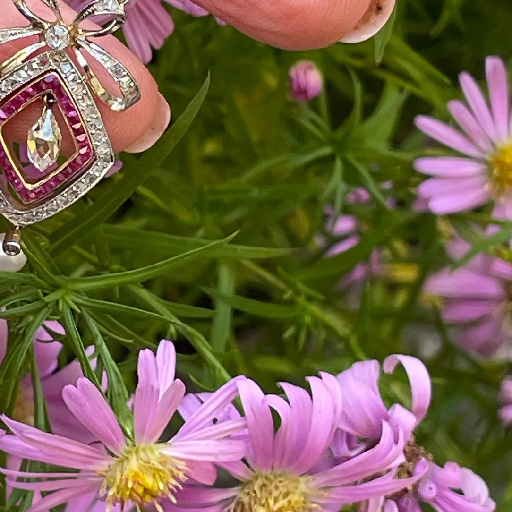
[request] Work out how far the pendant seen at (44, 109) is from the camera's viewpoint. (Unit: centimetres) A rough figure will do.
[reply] 19cm
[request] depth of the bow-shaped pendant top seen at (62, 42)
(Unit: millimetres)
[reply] 191mm
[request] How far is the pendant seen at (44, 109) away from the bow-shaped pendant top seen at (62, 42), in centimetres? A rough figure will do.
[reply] 1cm
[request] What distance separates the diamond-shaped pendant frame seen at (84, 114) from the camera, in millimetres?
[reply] 189mm
